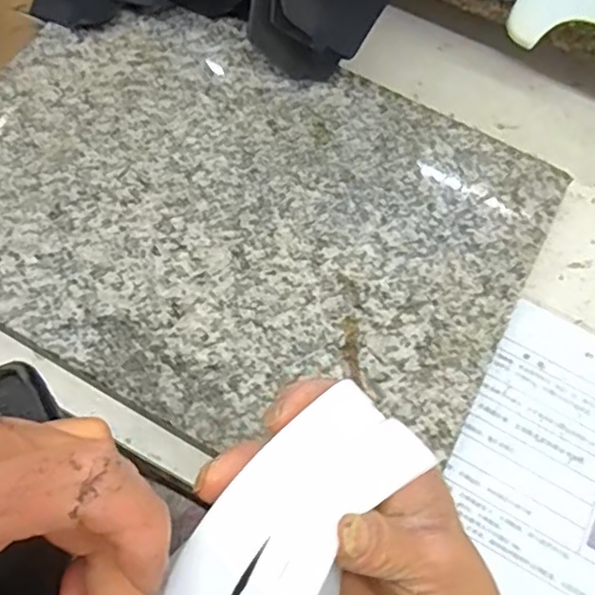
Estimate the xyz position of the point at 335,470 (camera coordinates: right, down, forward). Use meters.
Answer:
(0.013, 0.059, 0.216)

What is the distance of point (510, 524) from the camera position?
0.380 m

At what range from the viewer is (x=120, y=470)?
5.76 inches

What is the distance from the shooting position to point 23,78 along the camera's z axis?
44.3 centimetres

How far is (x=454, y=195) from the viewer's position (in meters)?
0.445

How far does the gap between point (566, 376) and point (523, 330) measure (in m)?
0.039

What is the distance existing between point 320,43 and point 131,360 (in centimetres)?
25.2

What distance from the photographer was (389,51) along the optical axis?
20.71 inches

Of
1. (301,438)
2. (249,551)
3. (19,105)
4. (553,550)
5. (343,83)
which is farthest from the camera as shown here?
(343,83)

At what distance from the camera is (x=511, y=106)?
51.7 cm

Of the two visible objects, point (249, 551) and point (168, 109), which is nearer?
point (249, 551)

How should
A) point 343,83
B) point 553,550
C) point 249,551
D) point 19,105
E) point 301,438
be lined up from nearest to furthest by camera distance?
1. point 249,551
2. point 301,438
3. point 553,550
4. point 19,105
5. point 343,83

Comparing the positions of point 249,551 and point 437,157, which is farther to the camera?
point 437,157

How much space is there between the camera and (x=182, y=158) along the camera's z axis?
1.416ft

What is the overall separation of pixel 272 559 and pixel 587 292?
0.341 meters

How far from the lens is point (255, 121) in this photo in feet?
1.484

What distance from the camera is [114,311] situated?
14.94 inches

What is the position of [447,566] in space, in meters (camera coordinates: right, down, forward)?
(0.053, 0.096, 0.229)

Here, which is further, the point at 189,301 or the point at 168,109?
the point at 168,109

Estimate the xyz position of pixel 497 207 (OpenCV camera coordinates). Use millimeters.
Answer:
(138, -62, 446)

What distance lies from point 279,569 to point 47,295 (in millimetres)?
250

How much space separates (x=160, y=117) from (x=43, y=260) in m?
0.135

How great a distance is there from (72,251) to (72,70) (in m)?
0.151
